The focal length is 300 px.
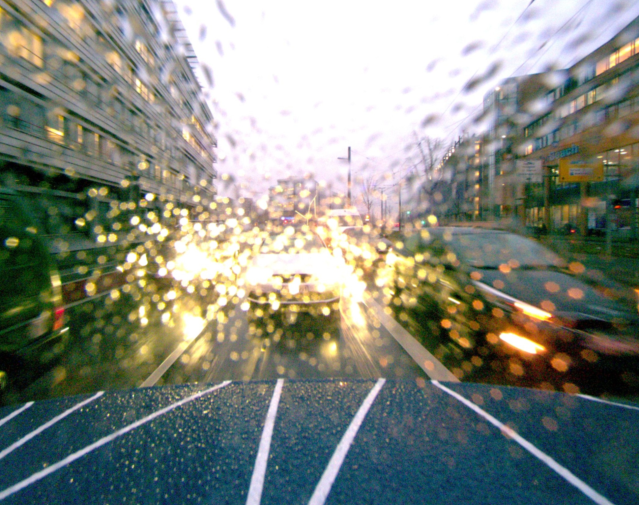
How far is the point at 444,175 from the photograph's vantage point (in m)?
13.1

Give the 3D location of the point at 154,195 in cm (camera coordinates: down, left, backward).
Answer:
(-515, 1507, -2523)

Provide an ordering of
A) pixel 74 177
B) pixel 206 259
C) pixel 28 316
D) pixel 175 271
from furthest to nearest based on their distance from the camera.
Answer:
pixel 74 177, pixel 206 259, pixel 175 271, pixel 28 316

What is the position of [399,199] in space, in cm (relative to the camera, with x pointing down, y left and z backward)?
(-1035, -1496, -5965)

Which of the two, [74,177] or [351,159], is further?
[351,159]

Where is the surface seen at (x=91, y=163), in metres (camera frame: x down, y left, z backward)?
(-5.19, 13.48, -15.80)

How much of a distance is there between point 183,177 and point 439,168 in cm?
2998

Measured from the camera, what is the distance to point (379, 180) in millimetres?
24459

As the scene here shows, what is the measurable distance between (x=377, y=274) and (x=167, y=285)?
265 inches

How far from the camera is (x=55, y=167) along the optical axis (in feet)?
42.9

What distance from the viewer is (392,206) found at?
6922 cm

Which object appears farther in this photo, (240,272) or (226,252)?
(240,272)

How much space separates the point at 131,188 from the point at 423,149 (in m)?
16.4

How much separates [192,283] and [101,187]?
58.4 ft

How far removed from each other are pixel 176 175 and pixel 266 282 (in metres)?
31.9

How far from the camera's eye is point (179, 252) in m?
6.83

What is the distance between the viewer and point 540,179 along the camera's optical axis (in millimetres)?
29612

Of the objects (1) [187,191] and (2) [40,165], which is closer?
(2) [40,165]

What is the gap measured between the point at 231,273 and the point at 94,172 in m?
13.1

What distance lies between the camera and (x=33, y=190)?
42.5 feet

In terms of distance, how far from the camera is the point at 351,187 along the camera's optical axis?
3173cm

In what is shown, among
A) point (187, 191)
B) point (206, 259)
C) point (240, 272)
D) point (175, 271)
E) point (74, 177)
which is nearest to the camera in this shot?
point (175, 271)

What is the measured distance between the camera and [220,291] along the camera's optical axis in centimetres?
760
